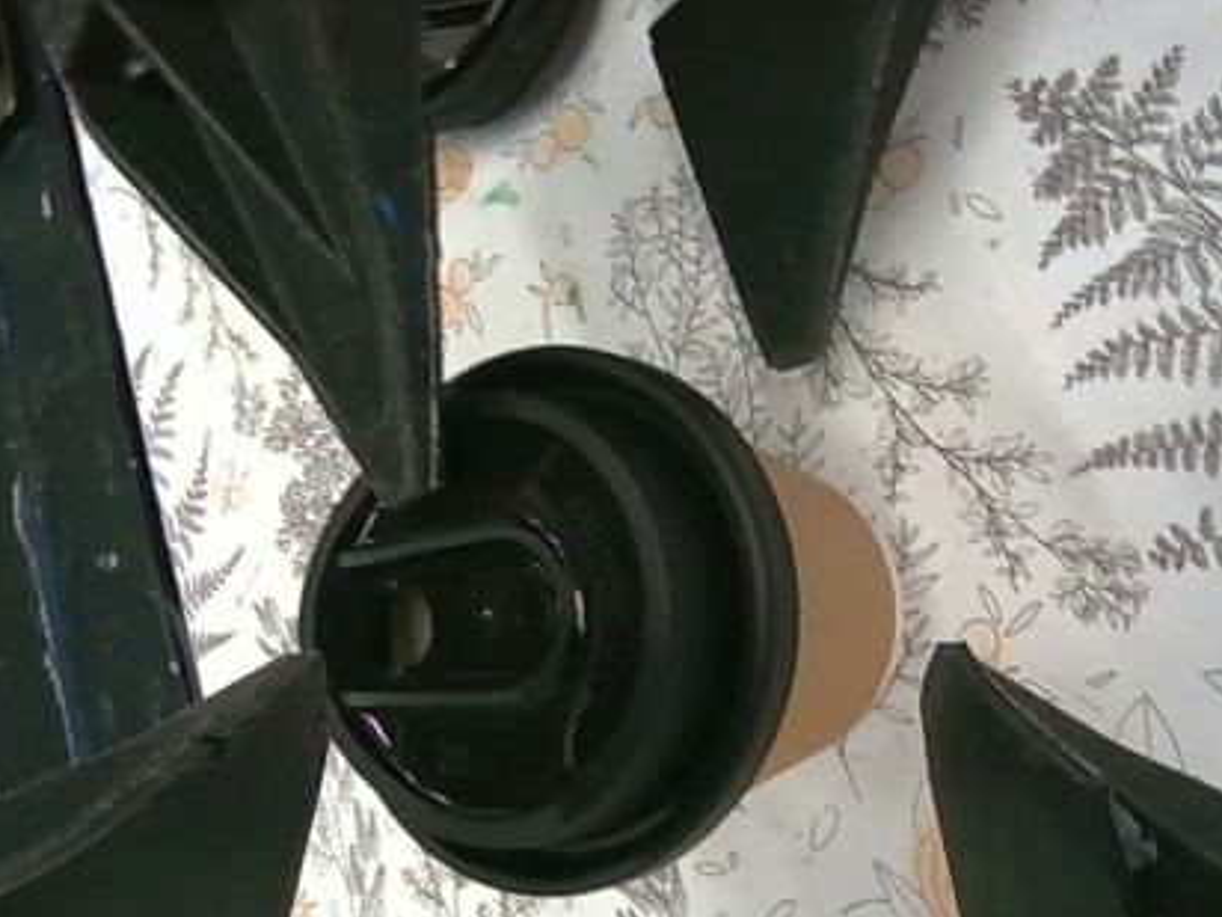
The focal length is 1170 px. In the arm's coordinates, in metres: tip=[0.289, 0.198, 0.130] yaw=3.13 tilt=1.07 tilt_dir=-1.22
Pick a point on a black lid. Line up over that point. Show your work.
Black lid: at (559, 639)
Where the gripper would land: (703, 677)
Offset right in the image ≈ -0.020 m
Offset up in the image ≈ 0.005 m
Image right, in the arm's axes = (cos(yaw), sin(yaw)) = (cos(3.13), sin(3.13)) = (-1.000, 0.012)
Image up, in the arm's axes = (-sin(yaw), cos(yaw)) = (-0.012, -1.000)
Move = offset right × image right + offset up × image up = -0.020 × (-1.000, 0.012) + 0.005 × (-0.012, -1.000) = (0.020, -0.005) m
Target = tip + move = (0.289, 0.198) + (0.020, -0.005) = (0.309, 0.193) m
Length of the move = √(0.020² + (-0.005)²) = 0.021 m
Already lined up (within 0.02 m)? 0.021 ≥ 0.02, so no
